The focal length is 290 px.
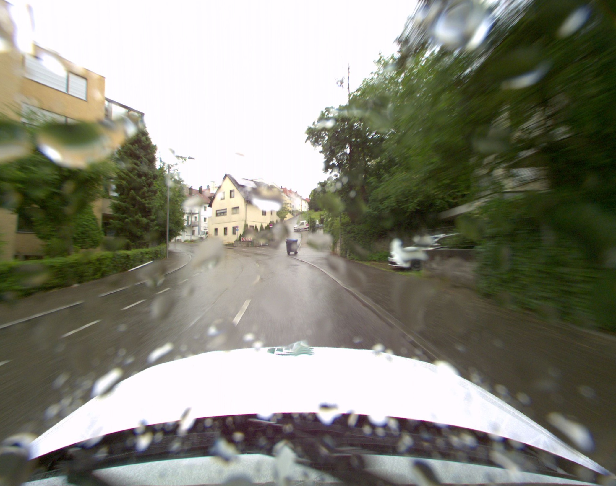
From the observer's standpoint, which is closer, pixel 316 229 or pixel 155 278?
pixel 155 278

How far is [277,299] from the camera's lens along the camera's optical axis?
7347 mm

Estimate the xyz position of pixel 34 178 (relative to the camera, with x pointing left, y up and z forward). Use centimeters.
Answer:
(819, 190, 791)

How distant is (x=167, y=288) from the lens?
9118 mm

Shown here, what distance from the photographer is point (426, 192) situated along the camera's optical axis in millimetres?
15243

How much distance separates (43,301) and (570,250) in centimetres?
1243

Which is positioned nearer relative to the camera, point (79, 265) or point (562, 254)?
point (562, 254)

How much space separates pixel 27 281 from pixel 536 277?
39.1 ft

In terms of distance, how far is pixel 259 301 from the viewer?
714 centimetres

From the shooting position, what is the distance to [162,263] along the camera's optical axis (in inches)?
693

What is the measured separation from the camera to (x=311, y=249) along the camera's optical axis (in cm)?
3217

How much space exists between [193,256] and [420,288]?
69.6ft

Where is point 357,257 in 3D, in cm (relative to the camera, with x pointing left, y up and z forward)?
(-301, -88, 1852)

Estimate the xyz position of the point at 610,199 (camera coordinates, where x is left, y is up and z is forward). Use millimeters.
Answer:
(-4560, 663, 4730)

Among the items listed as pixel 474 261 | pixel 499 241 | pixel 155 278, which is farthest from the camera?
pixel 155 278

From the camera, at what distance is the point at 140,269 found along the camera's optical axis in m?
14.7

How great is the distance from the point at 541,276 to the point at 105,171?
12.1 metres

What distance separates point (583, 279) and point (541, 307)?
1.03m

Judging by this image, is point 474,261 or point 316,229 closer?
point 474,261

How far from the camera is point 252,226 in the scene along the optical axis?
150ft

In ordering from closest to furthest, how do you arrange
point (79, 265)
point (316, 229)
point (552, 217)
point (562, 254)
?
point (562, 254) → point (552, 217) → point (79, 265) → point (316, 229)

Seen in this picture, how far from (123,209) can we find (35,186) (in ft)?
28.7

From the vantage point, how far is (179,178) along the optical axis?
29630 millimetres
